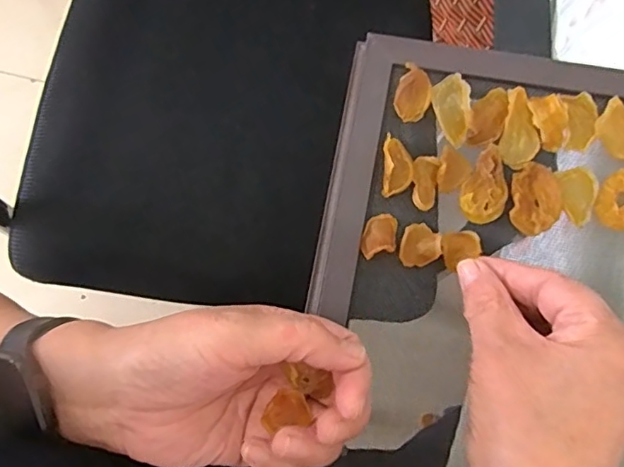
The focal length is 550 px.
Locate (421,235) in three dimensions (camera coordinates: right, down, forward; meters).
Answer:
(0.058, 0.001, 0.296)

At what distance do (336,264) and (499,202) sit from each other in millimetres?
94

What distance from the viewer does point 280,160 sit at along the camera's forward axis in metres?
0.60

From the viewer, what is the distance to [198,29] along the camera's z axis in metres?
0.68

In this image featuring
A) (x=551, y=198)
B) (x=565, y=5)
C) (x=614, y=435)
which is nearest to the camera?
(x=614, y=435)

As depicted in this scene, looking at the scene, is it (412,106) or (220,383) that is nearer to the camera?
(220,383)

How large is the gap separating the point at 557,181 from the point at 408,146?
0.08m

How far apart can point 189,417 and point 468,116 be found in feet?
0.70

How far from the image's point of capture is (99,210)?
0.60 metres

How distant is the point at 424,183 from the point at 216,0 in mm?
501

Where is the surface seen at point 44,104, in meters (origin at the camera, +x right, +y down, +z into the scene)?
(-0.316, -0.153, 0.623)

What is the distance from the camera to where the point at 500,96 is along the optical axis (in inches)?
12.22

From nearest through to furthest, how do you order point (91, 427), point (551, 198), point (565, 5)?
point (91, 427)
point (551, 198)
point (565, 5)

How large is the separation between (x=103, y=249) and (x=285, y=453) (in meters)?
0.45

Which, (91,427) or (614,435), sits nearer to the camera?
(614,435)

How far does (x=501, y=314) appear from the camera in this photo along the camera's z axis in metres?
0.25

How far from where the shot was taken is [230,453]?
250mm

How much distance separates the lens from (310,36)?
0.67m

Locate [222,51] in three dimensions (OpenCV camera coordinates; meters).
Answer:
(-0.111, -0.227, 0.673)

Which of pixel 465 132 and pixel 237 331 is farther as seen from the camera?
pixel 465 132

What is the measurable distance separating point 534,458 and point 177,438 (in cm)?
14.3

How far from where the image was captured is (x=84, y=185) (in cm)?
60.4

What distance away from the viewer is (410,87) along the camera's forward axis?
1.001 feet
